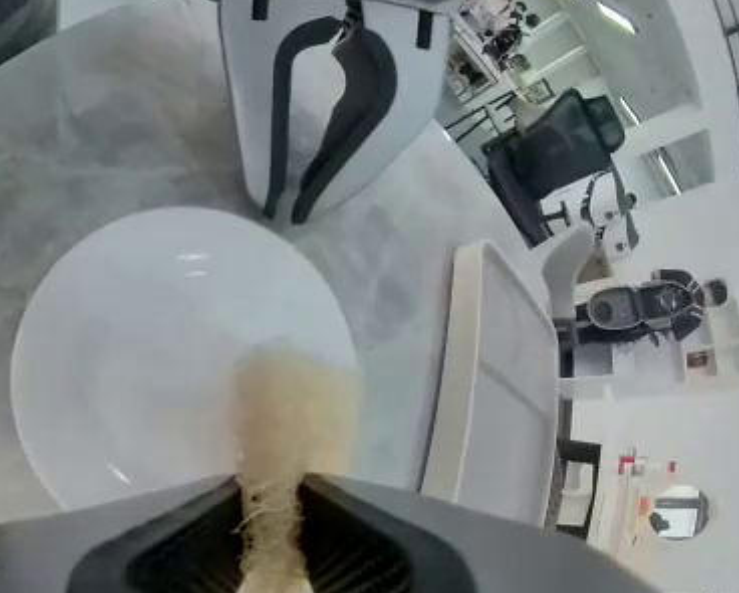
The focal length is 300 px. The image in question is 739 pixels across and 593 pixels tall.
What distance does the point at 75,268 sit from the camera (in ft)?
0.27

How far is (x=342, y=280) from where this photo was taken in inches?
7.32

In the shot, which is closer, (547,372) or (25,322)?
(25,322)

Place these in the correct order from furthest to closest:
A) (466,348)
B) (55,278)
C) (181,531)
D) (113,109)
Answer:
(466,348), (113,109), (55,278), (181,531)

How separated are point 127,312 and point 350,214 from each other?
0.511ft

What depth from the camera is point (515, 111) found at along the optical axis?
185.5cm

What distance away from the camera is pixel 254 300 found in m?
0.14

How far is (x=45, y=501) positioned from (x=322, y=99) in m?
0.32

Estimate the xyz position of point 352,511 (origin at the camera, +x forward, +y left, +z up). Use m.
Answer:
(0.070, 0.002, -0.057)

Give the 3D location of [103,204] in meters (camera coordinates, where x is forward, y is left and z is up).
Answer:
(0.098, 0.114, 0.045)

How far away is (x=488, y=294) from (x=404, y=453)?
16.9 cm

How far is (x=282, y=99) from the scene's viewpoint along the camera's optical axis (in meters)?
0.11

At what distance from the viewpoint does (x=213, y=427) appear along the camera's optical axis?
106mm

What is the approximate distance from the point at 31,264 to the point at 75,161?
0.182 ft

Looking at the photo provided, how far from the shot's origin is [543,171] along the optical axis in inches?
70.07

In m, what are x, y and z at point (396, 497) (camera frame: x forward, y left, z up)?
(0.082, -0.011, -0.059)

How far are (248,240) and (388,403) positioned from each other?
127 mm

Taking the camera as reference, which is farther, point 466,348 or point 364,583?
point 466,348

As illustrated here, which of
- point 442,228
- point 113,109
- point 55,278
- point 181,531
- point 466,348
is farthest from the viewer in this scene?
point 442,228

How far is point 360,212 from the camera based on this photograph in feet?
0.72

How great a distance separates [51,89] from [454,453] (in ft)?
1.06

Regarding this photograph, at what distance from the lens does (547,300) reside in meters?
0.50

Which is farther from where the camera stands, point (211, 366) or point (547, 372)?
point (547, 372)
